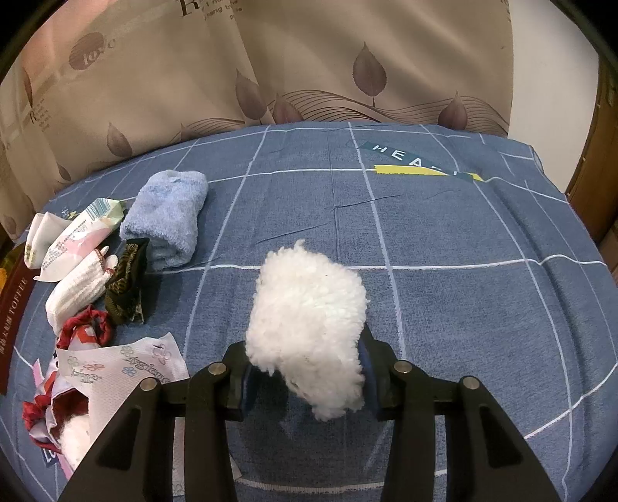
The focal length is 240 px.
**What's the depth to point 133,210?**
It's roughly 14.1 centimetres from the lens.

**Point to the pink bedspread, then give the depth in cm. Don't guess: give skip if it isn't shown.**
skip

**How far off is point 214,85 from the blue bedspread at 464,232? Don't guess: give skip if it isn't shown.**
I'd say 38.2 centimetres.

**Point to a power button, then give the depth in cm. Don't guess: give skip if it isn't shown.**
skip

